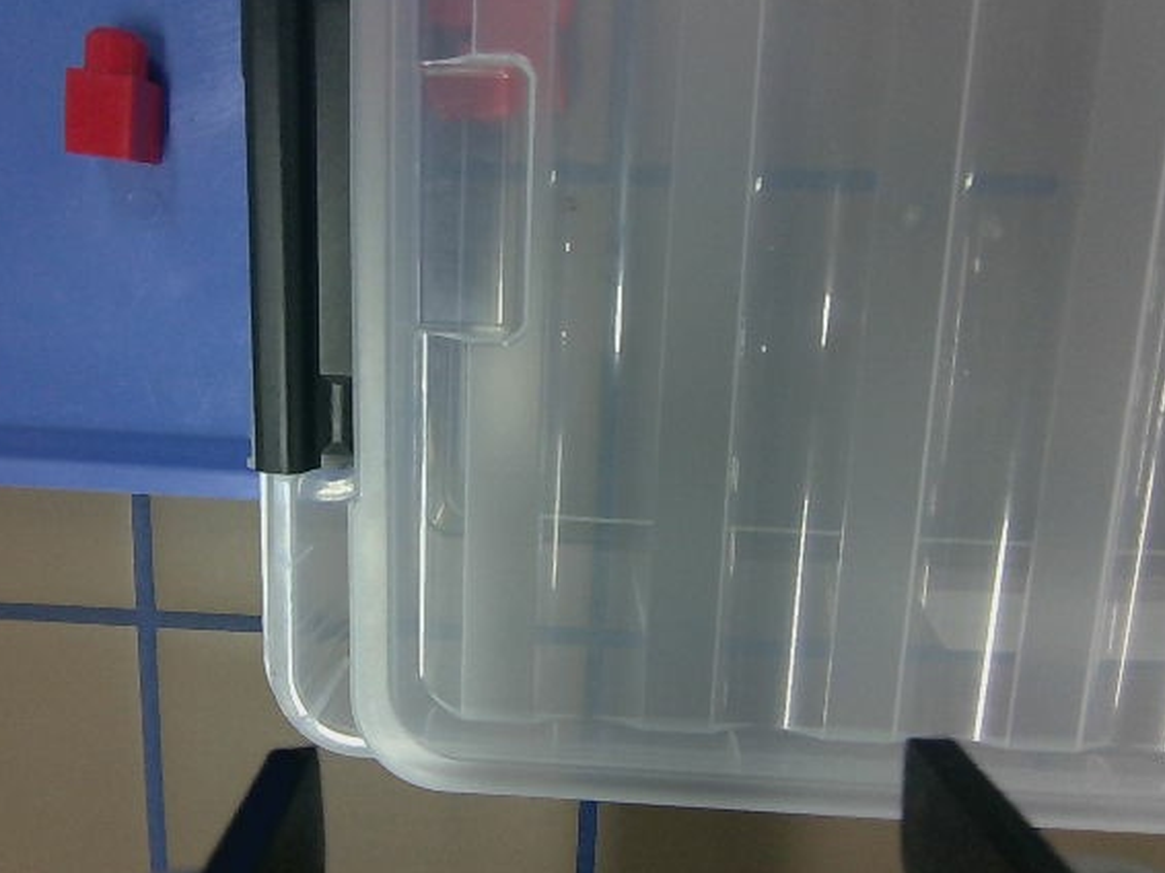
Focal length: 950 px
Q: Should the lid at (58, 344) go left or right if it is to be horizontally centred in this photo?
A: right
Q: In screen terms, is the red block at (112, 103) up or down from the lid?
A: up
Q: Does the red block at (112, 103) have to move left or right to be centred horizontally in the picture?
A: right
